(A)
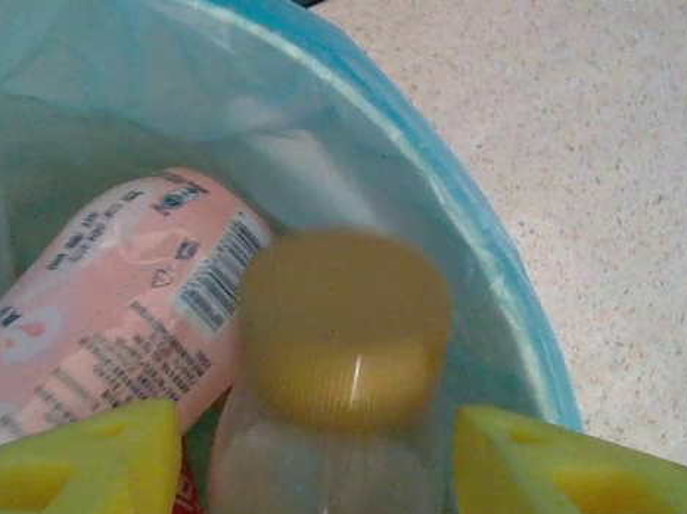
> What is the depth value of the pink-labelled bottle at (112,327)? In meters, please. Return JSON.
{"estimate_m": 0.137}
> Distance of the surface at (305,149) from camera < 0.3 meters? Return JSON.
{"estimate": true}
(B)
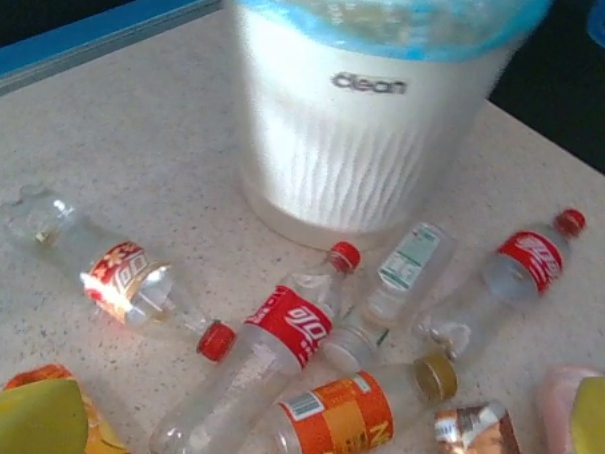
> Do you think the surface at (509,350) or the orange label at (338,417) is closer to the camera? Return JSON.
{"estimate": "orange label at (338,417)"}
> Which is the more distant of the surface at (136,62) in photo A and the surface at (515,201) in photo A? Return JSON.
{"estimate": "surface at (515,201) in photo A"}
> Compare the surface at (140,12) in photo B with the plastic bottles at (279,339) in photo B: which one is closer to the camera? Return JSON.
{"estimate": "plastic bottles at (279,339) in photo B"}
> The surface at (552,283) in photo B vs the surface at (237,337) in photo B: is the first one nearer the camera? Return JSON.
{"estimate": false}
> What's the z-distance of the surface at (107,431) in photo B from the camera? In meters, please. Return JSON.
{"estimate_m": 0.381}
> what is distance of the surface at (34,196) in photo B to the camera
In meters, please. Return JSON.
{"estimate_m": 0.493}
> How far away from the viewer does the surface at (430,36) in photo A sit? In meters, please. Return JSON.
{"estimate_m": 0.485}
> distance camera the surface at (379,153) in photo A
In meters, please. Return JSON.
{"estimate_m": 0.118}
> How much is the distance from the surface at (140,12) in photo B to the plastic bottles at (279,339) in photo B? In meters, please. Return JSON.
{"estimate_m": 0.619}
